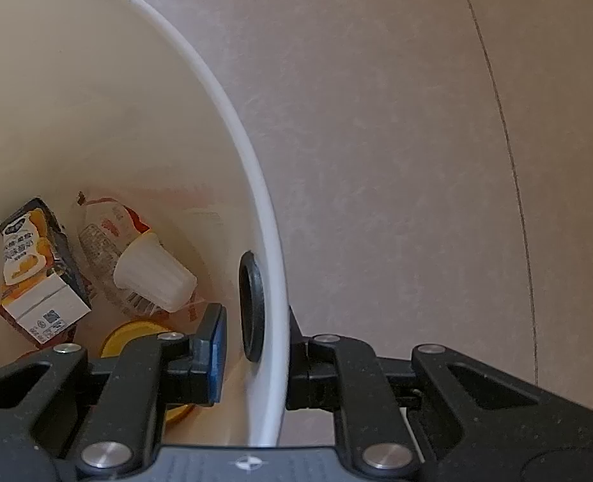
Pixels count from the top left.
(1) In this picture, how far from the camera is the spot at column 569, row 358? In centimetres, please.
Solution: Roughly 43.3 centimetres.
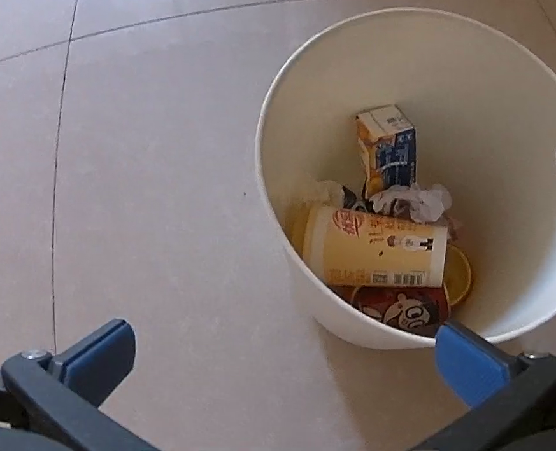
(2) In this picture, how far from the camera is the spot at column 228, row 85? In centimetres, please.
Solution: Roughly 68.5 centimetres.
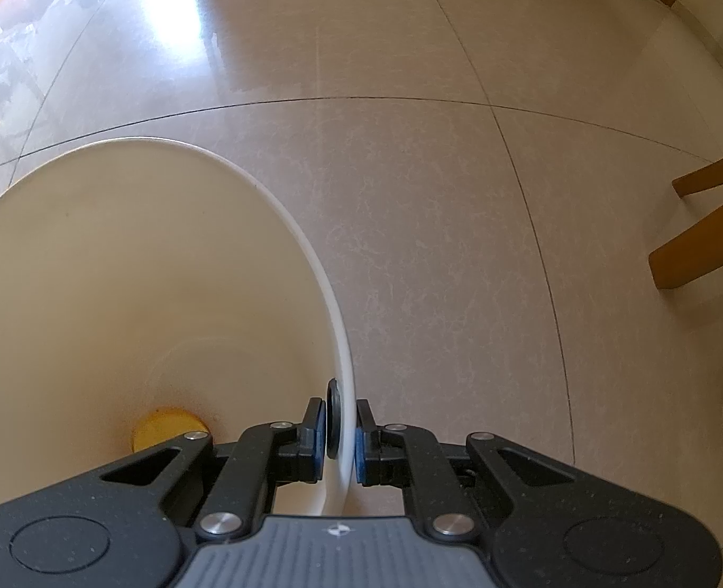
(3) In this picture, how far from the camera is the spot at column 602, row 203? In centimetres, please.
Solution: Roughly 52.5 centimetres.
